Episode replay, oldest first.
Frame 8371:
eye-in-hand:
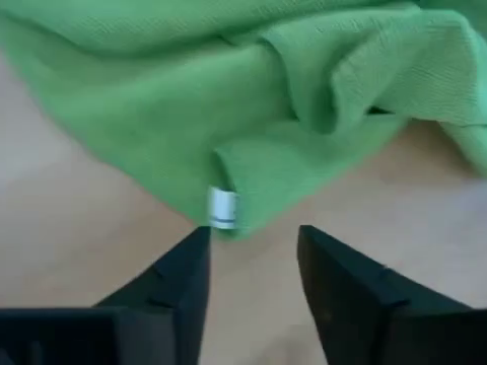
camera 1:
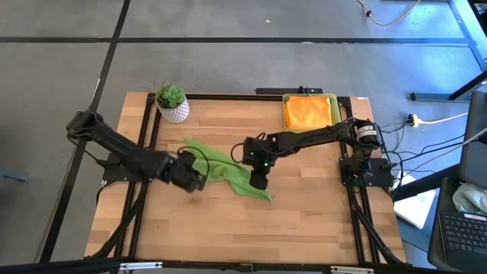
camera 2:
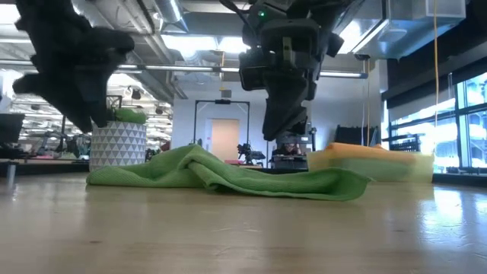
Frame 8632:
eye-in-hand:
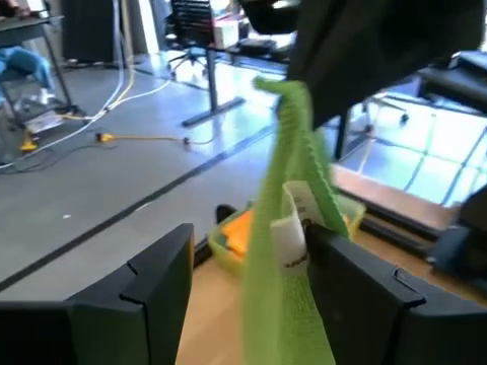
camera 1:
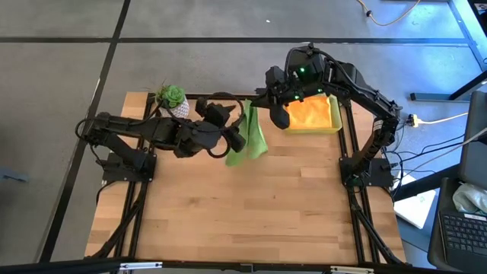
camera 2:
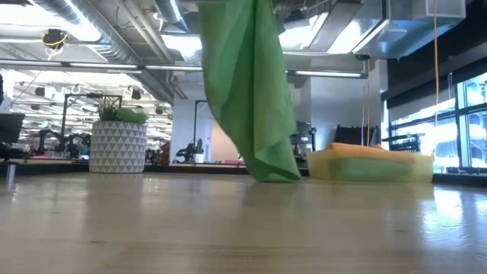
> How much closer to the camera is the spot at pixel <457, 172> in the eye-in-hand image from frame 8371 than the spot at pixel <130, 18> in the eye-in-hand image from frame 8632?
434.2cm
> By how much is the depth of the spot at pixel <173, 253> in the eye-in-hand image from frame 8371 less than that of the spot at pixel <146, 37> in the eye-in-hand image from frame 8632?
466.7cm
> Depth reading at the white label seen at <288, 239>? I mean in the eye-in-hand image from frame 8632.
9.9cm
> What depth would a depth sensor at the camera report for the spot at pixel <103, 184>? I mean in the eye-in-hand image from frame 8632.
238.2cm
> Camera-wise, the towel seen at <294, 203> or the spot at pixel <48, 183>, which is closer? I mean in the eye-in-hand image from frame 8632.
The towel seen at <294, 203>
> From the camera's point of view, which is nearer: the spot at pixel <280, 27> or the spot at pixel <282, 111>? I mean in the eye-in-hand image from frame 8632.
The spot at pixel <282, 111>
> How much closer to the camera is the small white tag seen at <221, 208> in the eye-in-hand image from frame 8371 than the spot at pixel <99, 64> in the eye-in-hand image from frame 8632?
458.7cm
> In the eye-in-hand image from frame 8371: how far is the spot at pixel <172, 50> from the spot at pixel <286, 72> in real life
6.0cm
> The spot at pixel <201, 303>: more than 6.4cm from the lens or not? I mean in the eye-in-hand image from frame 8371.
Yes
